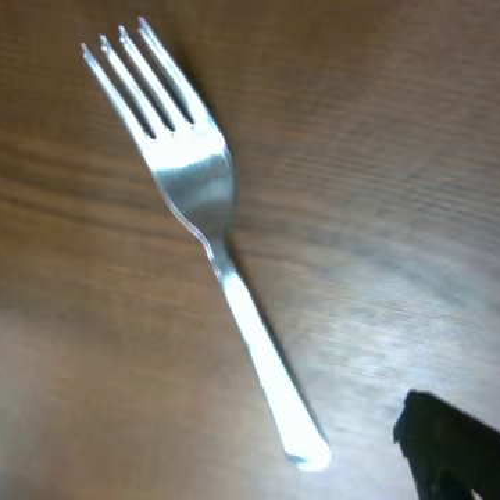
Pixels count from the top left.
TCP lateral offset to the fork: left by 0.5 cm
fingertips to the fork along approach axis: 7.4 cm
